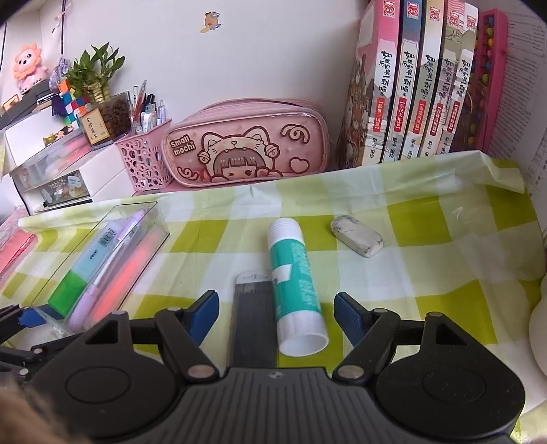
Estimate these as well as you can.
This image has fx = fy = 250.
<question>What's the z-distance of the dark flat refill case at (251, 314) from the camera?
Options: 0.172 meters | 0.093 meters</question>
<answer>0.172 meters</answer>
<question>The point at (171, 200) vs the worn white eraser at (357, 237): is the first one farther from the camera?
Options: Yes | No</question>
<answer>Yes</answer>
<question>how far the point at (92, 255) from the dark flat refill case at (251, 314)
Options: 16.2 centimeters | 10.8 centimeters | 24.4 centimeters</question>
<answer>16.2 centimeters</answer>
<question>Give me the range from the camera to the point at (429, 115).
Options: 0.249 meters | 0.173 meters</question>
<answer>0.173 meters</answer>
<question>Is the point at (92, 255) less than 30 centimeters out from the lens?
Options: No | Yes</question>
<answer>Yes</answer>
